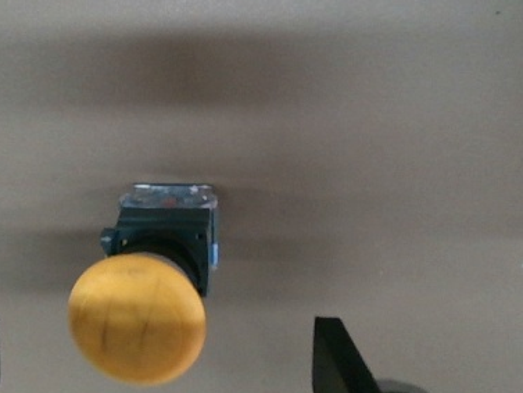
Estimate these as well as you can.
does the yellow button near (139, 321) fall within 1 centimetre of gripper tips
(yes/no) No.
